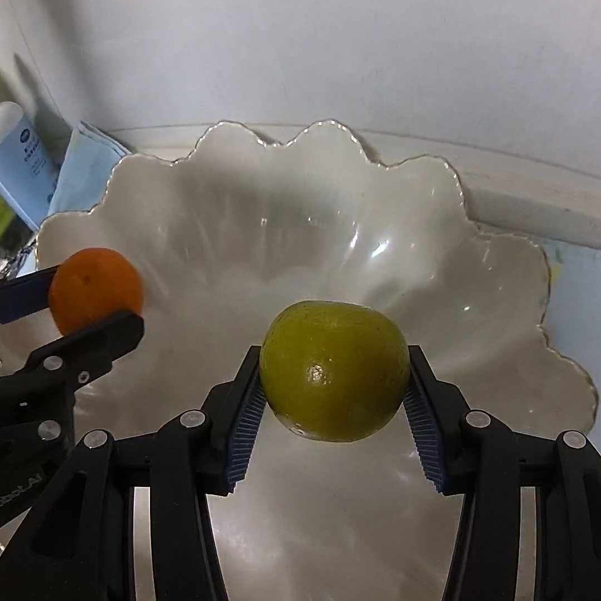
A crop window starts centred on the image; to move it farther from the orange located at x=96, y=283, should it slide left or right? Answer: right
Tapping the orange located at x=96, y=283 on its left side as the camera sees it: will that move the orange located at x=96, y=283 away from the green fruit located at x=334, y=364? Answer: no
